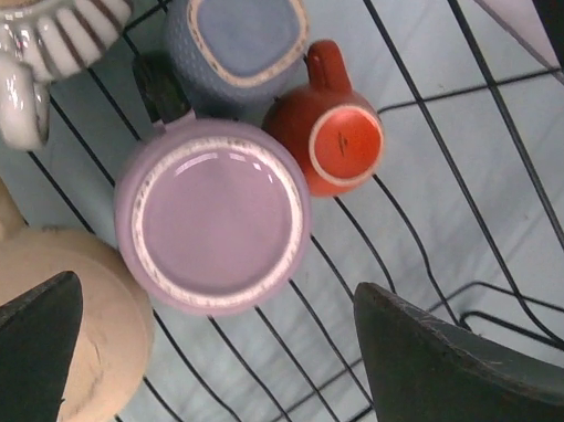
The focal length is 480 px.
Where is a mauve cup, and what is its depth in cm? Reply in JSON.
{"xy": [212, 191], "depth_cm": 19.3}
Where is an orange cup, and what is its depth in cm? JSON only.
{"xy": [323, 123], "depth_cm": 22.2}
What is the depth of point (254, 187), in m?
0.195
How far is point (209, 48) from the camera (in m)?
0.176
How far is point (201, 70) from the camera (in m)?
0.185
